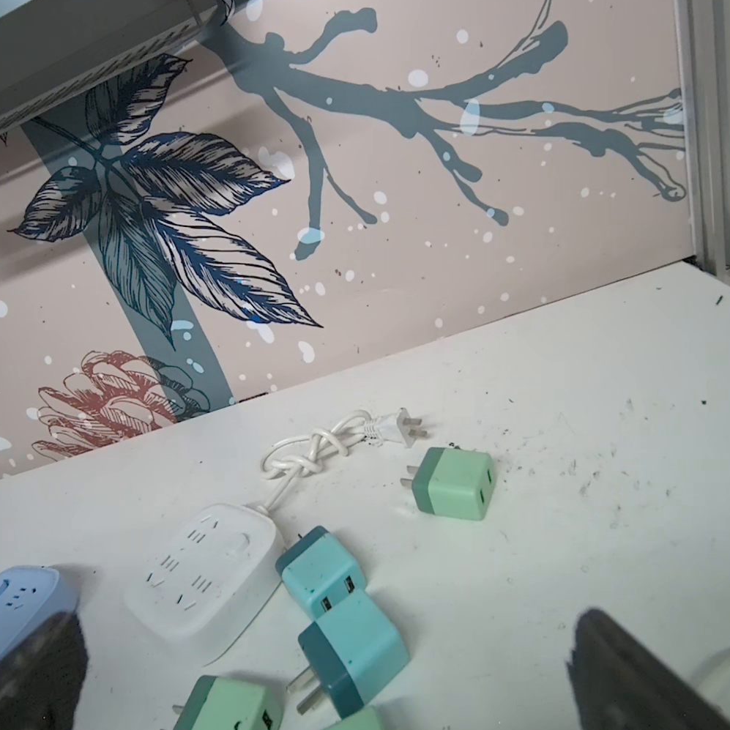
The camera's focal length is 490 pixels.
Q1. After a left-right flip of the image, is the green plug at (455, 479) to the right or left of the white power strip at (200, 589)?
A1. left

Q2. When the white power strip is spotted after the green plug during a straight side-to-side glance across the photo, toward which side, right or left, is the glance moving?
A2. left

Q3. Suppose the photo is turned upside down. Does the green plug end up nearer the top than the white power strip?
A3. no

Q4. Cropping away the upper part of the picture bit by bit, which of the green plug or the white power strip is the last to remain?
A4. the white power strip

